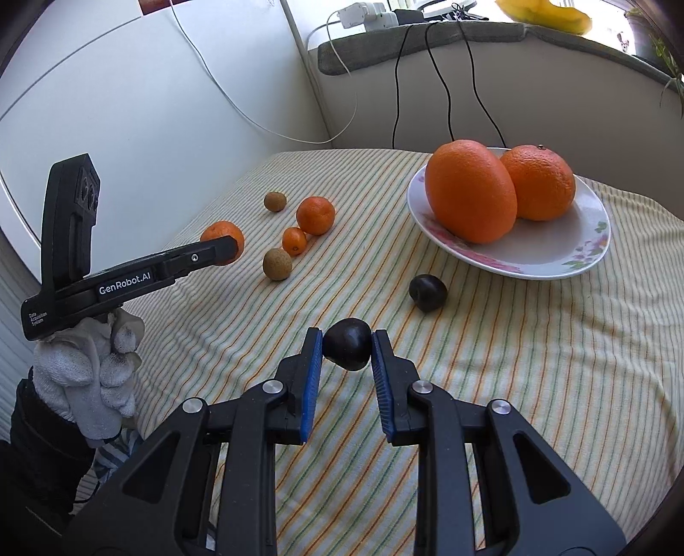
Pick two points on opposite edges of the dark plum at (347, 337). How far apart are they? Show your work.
Actual size ≈ 2.4 cm
Edge pixels: (347, 318), (347, 370)
Size in the image = 370 - 318 = 52 px
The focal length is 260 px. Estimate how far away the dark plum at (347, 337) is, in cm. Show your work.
Distance = focal length * actual size / size in the image = 260 * 2.4 / 52 = 12.0 cm
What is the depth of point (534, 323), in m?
0.130
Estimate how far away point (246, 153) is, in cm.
43.8
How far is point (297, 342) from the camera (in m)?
0.171
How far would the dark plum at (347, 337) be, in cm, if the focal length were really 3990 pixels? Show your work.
Distance = focal length * actual size / size in the image = 3990 * 2.4 / 52 = 184.2 cm
